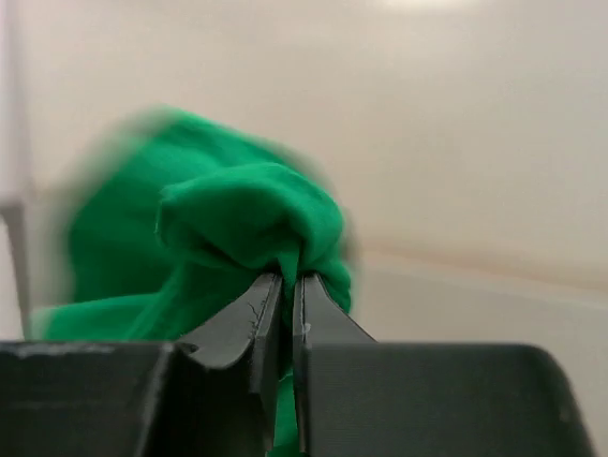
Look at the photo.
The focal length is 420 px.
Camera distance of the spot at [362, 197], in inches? 19.8 in.
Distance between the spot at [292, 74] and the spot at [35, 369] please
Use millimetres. 520 mm.
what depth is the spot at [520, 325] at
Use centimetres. 45.4 cm.
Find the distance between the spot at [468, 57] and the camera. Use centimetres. 43.3 cm.
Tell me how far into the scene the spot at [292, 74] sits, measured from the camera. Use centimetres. 51.4 cm.
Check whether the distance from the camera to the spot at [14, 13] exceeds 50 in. No.
